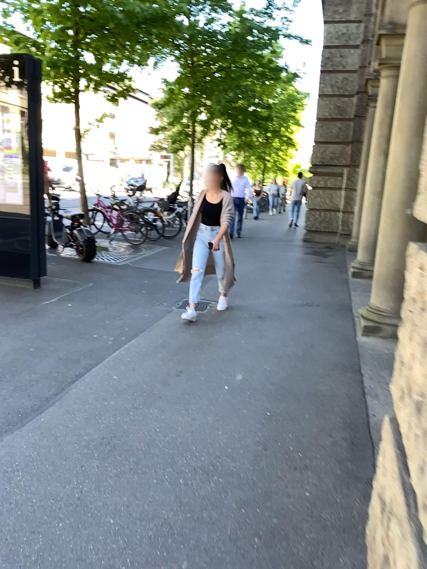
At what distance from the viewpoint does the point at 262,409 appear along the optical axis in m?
2.98

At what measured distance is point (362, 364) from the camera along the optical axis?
149 inches

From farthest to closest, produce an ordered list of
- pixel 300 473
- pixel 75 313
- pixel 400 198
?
pixel 75 313 > pixel 400 198 > pixel 300 473

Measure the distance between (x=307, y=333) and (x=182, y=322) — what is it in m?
1.24

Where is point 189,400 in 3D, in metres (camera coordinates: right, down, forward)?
(-0.16, 0.75, 3.07)

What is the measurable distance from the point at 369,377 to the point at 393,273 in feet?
5.07

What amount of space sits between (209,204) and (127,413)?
2569 millimetres

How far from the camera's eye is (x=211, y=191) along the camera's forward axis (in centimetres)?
477

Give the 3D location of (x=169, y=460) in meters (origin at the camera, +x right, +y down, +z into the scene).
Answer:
(-0.23, 0.89, 2.39)

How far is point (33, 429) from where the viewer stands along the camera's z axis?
2604mm

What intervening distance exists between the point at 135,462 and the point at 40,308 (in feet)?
9.45

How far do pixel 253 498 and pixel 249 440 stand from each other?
0.48 m

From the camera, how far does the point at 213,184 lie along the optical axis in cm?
476

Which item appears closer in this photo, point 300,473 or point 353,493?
point 353,493

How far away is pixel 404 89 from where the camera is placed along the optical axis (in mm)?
4227

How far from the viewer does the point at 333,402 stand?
122 inches

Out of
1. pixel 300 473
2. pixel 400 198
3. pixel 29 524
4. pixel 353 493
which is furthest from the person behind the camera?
pixel 400 198

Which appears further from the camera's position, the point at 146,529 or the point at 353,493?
the point at 353,493

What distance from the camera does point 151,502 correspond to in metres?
2.07

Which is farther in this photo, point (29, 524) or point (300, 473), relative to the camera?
point (300, 473)

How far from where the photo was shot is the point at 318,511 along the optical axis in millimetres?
2066

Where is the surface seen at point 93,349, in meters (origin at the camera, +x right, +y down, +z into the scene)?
(-0.97, 0.53, 3.84)

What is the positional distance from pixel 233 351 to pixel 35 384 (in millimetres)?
1612
